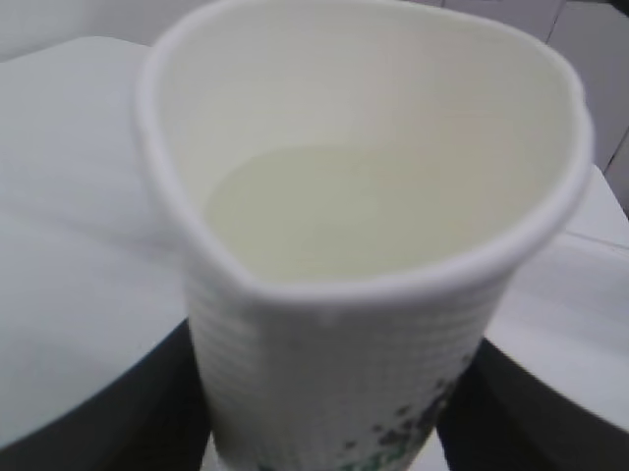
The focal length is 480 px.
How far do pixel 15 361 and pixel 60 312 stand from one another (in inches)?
0.99

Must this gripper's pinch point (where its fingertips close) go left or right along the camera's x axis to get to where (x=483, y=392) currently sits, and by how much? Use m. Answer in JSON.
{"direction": "right", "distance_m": 0.027}

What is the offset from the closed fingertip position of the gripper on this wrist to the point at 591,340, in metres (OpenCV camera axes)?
(0.132, 0.024, 0.118)

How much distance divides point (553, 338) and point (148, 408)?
21.4 centimetres

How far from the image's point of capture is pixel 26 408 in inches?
6.50

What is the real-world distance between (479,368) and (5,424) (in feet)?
0.51

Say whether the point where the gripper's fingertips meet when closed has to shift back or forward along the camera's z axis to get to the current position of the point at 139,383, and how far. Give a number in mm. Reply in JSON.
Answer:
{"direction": "back", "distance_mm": 35}

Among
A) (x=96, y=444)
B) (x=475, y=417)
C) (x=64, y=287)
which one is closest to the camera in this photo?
(x=96, y=444)

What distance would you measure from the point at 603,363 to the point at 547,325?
0.03 meters

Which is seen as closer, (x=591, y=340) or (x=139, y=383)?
(x=139, y=383)

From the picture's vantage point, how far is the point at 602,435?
6.9cm

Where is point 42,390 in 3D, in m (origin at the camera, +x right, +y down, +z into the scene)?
(-0.095, 0.060, 0.171)

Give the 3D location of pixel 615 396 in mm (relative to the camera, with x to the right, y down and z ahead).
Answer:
(131, 78, 213)

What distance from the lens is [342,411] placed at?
71mm

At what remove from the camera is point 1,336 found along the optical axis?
0.606 ft

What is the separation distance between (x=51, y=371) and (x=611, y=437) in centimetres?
17.7

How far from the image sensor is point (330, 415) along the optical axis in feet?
0.23

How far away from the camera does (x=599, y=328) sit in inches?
9.66

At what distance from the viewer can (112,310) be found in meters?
0.20

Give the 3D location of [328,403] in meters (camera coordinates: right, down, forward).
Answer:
(0.002, 0.026, 0.069)

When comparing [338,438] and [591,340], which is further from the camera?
[591,340]

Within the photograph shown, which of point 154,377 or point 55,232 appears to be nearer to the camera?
point 154,377

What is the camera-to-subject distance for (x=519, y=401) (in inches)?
3.09

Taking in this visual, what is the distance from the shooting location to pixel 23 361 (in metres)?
0.18

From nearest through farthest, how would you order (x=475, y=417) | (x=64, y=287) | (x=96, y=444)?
(x=96, y=444) < (x=475, y=417) < (x=64, y=287)

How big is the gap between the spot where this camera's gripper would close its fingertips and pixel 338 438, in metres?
0.04

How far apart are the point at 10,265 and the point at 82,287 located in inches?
1.35
